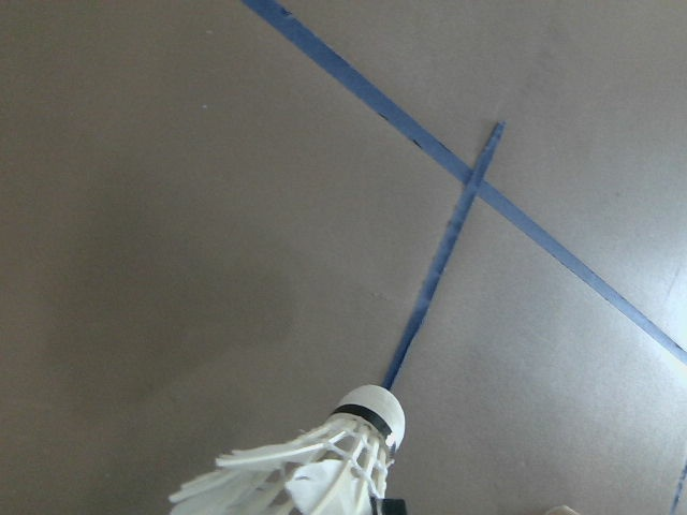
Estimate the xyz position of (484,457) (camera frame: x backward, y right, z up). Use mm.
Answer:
(-294, 82, -111)

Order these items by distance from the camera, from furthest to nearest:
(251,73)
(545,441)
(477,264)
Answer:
(545,441) > (477,264) > (251,73)

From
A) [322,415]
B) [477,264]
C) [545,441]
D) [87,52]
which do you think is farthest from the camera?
[545,441]

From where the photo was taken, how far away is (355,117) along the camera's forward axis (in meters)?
0.23

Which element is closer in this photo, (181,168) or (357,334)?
(181,168)

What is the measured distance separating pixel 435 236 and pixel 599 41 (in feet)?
0.59

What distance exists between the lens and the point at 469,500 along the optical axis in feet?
0.97

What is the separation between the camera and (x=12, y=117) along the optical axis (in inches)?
6.29

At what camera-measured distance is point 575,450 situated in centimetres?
35.0

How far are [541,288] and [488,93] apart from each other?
12.1 cm

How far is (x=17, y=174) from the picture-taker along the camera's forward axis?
0.537 ft

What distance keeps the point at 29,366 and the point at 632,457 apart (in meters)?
0.42

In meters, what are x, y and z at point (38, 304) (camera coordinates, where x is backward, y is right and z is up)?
(-0.170, -0.103, -0.013)

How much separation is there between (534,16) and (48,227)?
26.7cm

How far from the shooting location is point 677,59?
0.37m

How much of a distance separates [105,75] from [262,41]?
0.06 m

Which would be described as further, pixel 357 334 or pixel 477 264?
pixel 477 264

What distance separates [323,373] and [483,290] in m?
0.11

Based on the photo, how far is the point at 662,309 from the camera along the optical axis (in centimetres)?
39.8

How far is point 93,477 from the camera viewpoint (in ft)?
0.60

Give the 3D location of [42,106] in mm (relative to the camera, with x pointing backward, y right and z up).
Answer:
(-164, -98, 52)

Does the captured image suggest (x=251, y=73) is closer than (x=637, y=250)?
Yes

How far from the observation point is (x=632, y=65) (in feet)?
1.12
